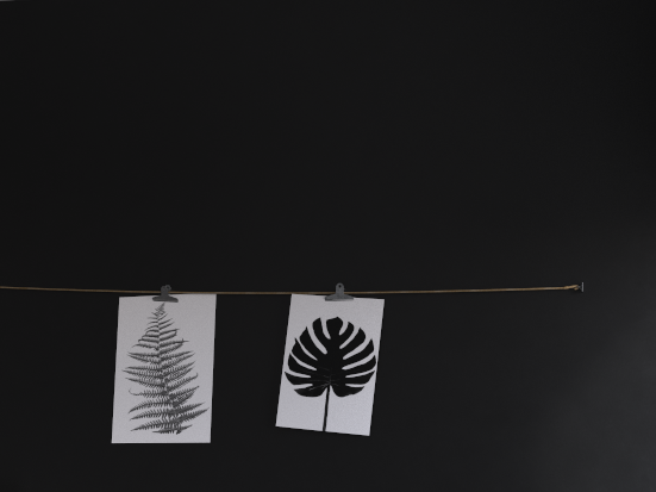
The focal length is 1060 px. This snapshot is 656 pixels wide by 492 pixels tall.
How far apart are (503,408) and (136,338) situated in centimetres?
163

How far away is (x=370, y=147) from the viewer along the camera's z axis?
15.1ft

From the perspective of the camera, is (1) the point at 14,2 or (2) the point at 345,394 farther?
(1) the point at 14,2

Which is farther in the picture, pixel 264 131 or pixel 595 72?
pixel 264 131

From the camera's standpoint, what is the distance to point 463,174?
4.47 metres

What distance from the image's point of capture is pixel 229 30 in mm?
4891

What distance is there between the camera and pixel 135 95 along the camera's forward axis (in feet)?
16.2

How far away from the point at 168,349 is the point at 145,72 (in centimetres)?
131

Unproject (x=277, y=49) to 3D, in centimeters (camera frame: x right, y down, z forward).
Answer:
(-23, -87, 481)

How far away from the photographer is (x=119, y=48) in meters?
5.01

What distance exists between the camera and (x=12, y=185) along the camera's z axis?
16.4 ft

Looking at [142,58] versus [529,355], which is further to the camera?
[142,58]

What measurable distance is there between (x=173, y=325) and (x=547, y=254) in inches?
63.7

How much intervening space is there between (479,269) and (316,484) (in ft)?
3.62

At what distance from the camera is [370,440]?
14.1ft

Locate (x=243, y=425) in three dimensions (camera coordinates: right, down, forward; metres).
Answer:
(-0.36, 0.77, 4.44)

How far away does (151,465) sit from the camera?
14.8ft

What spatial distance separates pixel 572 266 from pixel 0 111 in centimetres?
278

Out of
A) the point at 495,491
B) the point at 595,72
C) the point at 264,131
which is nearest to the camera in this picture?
the point at 495,491

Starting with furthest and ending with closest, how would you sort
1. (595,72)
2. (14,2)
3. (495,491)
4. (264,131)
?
(14,2) → (264,131) → (595,72) → (495,491)

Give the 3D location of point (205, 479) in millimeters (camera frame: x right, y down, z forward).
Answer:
(-523, 997, 4429)

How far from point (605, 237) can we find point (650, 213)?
19 centimetres

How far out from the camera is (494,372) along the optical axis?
425 cm
